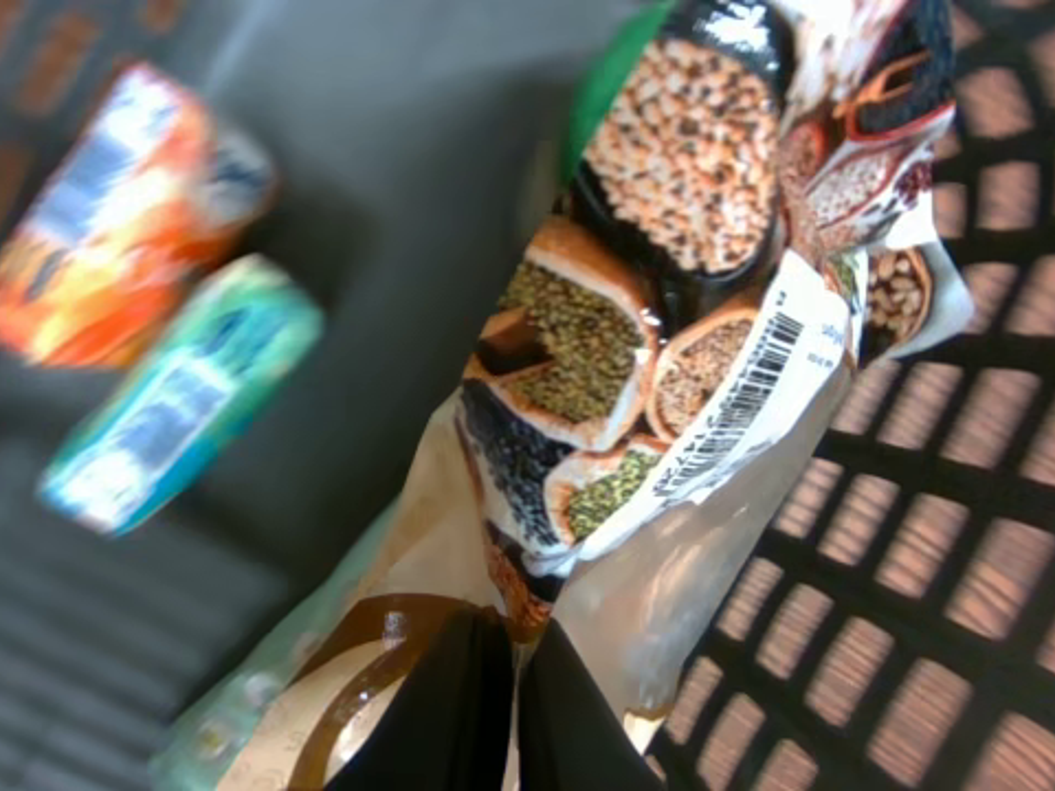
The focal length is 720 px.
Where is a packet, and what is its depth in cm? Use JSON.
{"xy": [159, 187], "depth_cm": 17.1}
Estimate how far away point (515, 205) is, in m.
0.23
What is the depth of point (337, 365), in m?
0.23
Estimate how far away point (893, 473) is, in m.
0.20
